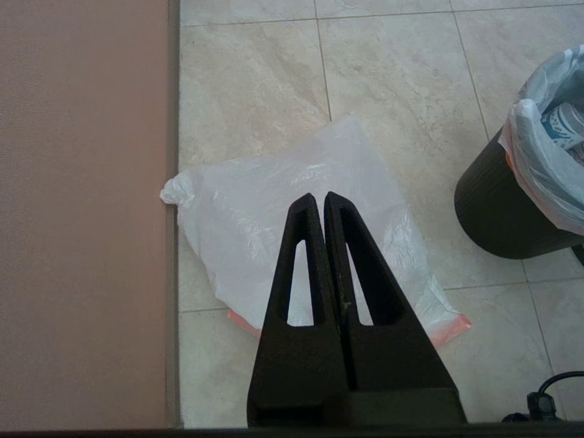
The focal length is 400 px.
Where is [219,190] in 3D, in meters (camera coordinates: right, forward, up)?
(-0.107, 0.581, 0.041)

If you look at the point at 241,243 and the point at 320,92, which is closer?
the point at 241,243

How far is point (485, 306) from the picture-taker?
687mm

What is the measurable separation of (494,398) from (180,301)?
1.771 ft

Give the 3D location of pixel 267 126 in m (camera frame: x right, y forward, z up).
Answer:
(-0.050, 0.791, 0.184)

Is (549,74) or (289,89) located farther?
(289,89)

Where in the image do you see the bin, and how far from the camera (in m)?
(495, 213), 0.609 m

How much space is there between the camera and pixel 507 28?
3.029 ft

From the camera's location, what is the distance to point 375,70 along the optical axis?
0.86m

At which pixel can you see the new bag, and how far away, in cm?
(261, 207), 57.8 cm

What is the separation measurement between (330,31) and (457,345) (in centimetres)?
69.4

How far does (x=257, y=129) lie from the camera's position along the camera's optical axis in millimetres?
788

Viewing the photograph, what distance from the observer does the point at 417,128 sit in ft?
2.66

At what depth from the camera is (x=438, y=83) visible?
85.4cm

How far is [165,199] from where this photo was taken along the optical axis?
0.61 m

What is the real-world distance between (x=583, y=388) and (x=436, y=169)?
0.44m

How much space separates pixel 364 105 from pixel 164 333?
0.58 meters

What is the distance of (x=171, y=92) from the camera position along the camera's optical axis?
749mm
